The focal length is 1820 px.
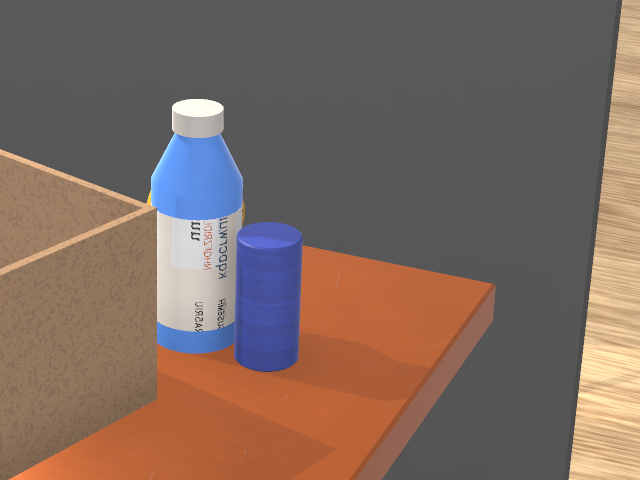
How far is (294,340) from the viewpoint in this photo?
107.7 cm

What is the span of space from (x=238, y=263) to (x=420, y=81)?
0.421 metres

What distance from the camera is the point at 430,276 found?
1204mm

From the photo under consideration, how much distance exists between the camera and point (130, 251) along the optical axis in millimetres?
985

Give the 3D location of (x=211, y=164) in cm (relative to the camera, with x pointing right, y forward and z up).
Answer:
(-6.3, 105.4, 4.4)

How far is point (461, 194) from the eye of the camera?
145.9 cm

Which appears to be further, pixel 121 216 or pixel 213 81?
pixel 213 81

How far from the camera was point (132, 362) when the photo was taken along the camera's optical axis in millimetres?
1014

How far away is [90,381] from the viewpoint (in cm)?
98.9

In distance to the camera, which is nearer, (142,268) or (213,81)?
(142,268)

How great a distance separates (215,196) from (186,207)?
18 millimetres

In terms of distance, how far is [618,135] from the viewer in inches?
128.70

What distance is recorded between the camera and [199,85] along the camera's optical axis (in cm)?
151.1

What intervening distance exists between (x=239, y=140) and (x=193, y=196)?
1.540ft

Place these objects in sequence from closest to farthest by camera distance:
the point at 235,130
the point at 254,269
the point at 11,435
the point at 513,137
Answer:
the point at 11,435, the point at 254,269, the point at 513,137, the point at 235,130

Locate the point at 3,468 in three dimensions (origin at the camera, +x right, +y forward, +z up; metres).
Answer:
(-0.166, 0.953, -0.120)

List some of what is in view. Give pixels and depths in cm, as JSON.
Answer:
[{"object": "cylinder", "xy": [268, 296], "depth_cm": 105.4}]

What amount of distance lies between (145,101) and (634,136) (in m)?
1.873
